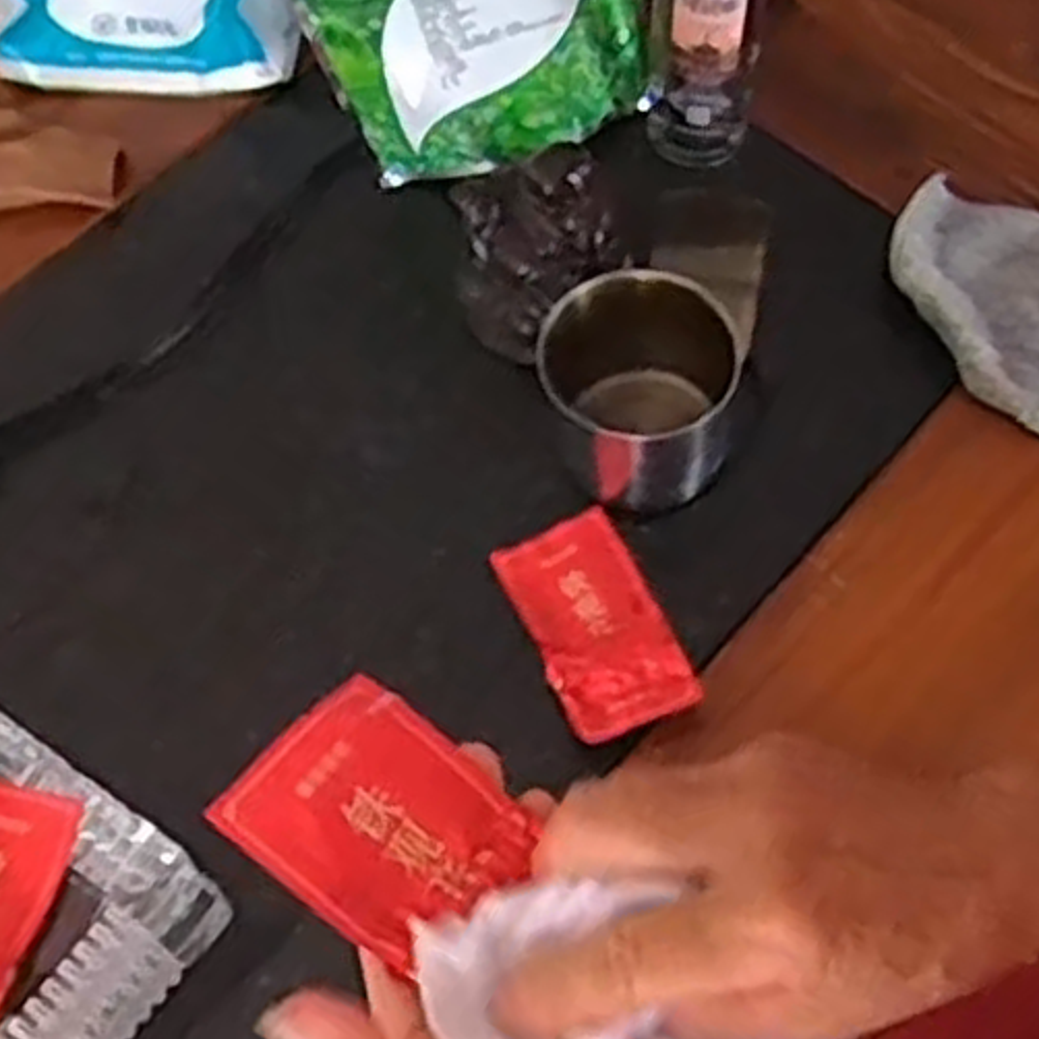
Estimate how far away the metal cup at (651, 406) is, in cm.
62.6
